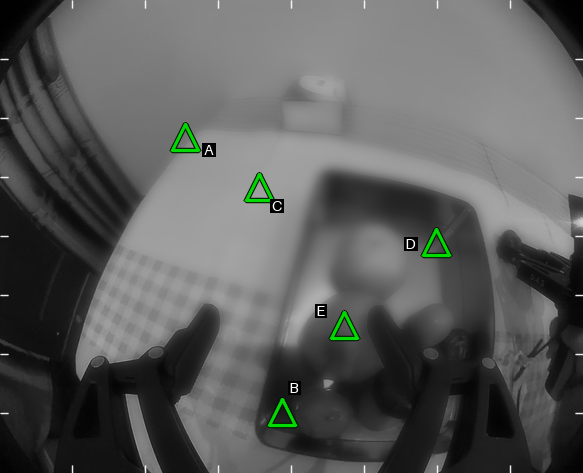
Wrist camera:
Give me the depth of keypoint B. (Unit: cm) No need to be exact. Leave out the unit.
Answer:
14
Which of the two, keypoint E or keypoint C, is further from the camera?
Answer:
keypoint C
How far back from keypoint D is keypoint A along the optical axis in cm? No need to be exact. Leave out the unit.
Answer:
32
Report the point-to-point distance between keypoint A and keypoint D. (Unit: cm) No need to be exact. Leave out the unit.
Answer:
63
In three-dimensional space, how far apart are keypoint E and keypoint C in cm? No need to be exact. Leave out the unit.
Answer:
19
